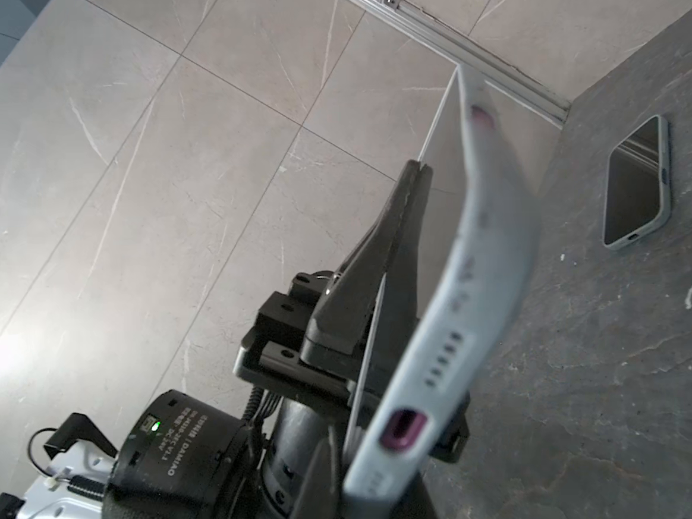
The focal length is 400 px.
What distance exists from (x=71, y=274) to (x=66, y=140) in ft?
0.717

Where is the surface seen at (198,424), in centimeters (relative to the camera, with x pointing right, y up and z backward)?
(-7.4, -7.8, -21.3)

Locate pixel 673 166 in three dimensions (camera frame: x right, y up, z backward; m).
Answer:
(0.334, 0.089, -0.385)

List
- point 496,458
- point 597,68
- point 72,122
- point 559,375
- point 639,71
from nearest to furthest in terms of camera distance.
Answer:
point 559,375
point 496,458
point 639,71
point 597,68
point 72,122

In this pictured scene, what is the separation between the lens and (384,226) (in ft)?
0.528

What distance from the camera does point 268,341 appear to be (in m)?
0.177

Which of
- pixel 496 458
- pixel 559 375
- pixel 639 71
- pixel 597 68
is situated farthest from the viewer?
pixel 597 68

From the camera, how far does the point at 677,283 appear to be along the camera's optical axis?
0.325 meters

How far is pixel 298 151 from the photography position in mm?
732

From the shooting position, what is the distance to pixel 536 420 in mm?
423

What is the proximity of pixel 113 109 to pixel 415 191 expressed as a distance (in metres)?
0.736

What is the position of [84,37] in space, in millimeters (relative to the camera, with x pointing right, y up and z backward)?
(-470, 378, -719)

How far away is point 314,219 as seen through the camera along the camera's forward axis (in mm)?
723

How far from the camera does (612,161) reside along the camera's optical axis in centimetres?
47.1

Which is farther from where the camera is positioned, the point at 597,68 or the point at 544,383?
the point at 597,68

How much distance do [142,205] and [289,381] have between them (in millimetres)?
639

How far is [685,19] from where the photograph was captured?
47.6 cm

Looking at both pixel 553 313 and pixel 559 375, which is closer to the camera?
pixel 559 375

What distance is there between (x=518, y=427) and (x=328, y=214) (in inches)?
17.22

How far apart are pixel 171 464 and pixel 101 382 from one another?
0.574m

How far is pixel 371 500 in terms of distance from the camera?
7.2 centimetres

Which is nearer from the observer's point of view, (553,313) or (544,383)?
(544,383)

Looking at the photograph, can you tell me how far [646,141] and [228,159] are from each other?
62.5cm
